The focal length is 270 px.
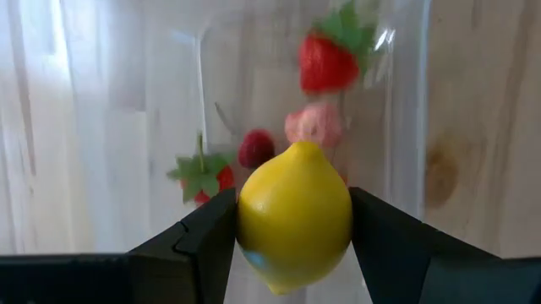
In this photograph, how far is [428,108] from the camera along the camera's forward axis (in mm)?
142

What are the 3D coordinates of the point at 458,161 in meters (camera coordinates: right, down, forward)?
(0.097, 0.004, 0.141)

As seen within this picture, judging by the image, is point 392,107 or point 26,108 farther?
point 26,108

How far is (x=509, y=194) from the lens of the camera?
0.445 feet

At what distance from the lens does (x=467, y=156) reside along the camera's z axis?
0.14 metres

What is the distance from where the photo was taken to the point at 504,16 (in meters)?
0.13

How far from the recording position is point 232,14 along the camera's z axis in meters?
0.17

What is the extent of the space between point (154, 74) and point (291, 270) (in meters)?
0.17

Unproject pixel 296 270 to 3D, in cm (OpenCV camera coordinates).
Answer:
(0.8, 3.8, 8.9)

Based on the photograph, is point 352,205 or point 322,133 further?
point 322,133

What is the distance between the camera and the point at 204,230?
0.07 metres

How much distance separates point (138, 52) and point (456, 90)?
0.669ft

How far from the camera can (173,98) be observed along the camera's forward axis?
0.633ft

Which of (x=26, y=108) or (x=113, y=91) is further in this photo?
(x=26, y=108)

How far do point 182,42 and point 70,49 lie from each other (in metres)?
0.11

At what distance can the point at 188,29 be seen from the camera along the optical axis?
0.18 meters

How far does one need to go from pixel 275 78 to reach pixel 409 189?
0.329ft
